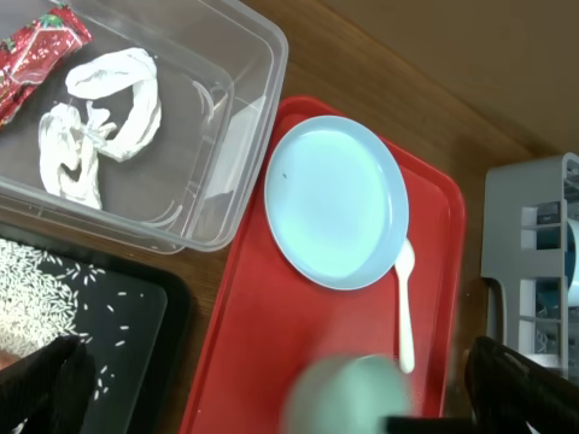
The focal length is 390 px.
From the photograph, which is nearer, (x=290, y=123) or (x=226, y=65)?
(x=226, y=65)

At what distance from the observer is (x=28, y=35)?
0.29 meters

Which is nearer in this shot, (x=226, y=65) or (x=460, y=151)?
(x=226, y=65)

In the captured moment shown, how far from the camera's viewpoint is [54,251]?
29.2 cm

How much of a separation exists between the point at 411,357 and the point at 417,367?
0.060 feet

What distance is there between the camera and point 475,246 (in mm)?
539

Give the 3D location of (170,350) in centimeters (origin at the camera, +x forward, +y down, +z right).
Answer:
(32.1, 11.1, -9.9)

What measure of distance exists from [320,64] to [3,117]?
31.6 centimetres

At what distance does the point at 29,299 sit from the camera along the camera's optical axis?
280 millimetres

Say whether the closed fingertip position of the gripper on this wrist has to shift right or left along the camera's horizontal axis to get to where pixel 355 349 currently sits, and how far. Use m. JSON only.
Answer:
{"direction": "right", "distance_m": 0.073}

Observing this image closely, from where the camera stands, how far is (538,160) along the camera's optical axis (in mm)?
521

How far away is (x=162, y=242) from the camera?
1.078 feet

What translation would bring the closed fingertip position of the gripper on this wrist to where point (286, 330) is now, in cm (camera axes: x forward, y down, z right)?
(28.6, 7.7, 0.0)

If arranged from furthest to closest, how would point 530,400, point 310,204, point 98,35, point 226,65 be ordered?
point 310,204 → point 226,65 → point 98,35 → point 530,400

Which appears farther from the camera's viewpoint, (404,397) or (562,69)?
(562,69)

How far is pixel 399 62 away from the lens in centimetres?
51.6

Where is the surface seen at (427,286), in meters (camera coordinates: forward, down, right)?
(0.482, 0.085, 0.169)

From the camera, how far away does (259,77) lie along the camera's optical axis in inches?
12.62

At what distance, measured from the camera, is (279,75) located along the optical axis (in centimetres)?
29.6

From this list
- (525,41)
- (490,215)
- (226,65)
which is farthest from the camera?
(490,215)

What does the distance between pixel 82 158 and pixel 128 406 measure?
0.20m

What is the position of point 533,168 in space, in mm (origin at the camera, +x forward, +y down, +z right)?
(520, -64, 321)

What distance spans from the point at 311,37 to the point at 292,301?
297 mm

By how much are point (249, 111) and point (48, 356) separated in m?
0.27

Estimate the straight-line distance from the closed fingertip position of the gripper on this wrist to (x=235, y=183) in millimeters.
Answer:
195

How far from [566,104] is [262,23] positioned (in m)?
0.47

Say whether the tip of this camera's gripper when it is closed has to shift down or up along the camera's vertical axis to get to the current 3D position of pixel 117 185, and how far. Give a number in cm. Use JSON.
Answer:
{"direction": "up", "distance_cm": 6.1}
